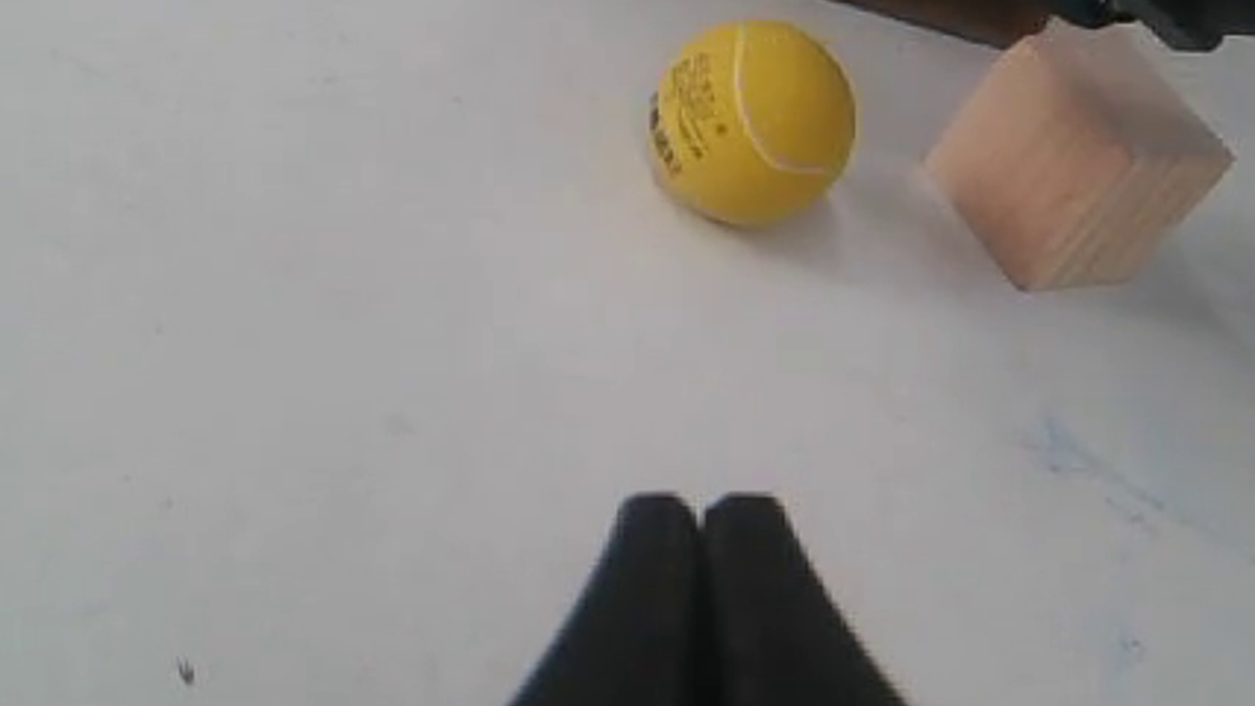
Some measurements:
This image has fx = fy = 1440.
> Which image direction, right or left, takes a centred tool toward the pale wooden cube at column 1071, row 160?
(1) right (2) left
(1) right
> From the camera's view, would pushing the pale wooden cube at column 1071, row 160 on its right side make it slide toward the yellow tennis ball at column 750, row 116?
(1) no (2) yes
(2) yes
